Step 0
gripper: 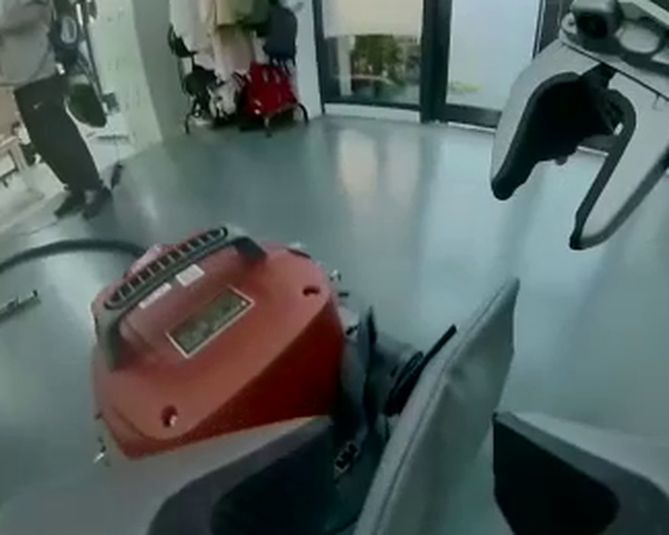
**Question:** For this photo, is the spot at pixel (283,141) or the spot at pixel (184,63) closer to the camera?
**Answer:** the spot at pixel (283,141)

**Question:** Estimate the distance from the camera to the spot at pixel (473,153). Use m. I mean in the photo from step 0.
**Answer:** 1.51 m

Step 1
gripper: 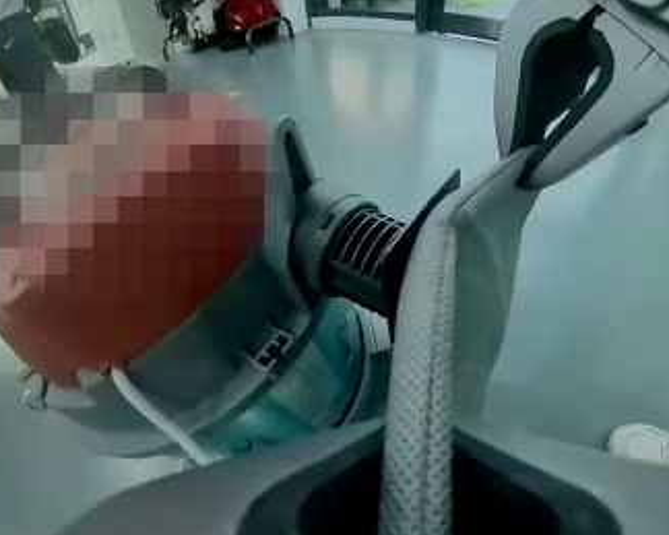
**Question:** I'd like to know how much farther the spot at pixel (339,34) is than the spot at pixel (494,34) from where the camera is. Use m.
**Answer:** 0.39 m

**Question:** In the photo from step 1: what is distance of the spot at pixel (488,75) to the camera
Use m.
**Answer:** 1.17 m

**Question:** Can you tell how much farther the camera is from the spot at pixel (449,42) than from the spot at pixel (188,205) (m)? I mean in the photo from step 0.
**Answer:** 0.23 m

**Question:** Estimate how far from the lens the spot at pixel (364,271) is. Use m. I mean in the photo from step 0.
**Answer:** 0.91 m

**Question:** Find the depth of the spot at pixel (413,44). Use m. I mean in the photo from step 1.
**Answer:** 1.56 m

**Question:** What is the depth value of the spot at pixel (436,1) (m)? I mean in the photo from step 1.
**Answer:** 1.56 m

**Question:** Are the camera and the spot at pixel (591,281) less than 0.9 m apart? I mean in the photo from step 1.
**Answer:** yes

